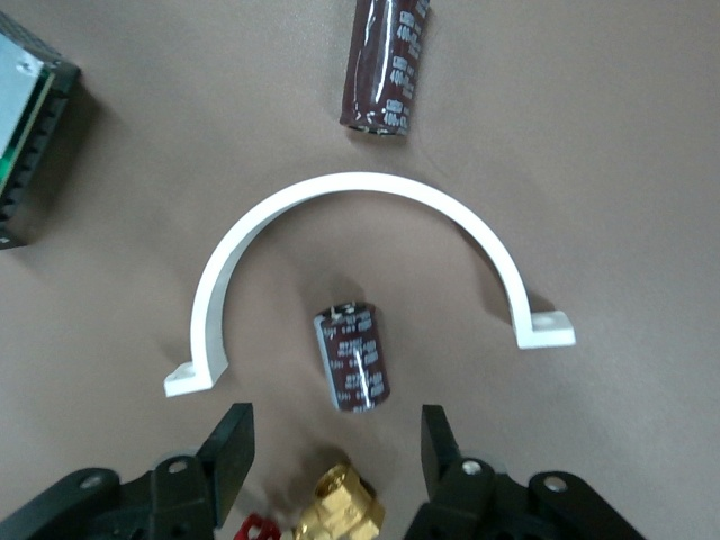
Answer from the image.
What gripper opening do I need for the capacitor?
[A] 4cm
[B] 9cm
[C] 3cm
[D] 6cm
C
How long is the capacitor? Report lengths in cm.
5cm
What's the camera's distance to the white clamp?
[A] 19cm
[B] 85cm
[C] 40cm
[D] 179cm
A
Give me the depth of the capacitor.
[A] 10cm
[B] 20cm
B
